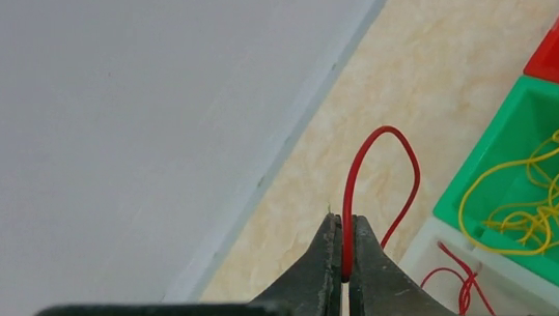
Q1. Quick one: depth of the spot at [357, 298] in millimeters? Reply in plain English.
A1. The depth of the spot at [357, 298] is 80 millimetres.

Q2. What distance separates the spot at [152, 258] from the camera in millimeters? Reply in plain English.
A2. The distance between the lens and the spot at [152, 258] is 476 millimetres.

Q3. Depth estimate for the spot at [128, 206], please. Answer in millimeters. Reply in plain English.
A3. The distance between the lens and the spot at [128, 206] is 440 millimetres.

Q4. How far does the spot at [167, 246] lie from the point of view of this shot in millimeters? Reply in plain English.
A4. The camera's distance to the spot at [167, 246] comes out to 482 millimetres.

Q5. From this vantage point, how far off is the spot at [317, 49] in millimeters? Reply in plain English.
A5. The distance between the lens and the spot at [317, 49] is 525 millimetres.

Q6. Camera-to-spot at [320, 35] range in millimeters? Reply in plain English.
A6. The camera's distance to the spot at [320, 35] comes out to 522 millimetres.

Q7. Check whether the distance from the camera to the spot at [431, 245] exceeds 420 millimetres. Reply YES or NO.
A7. NO.

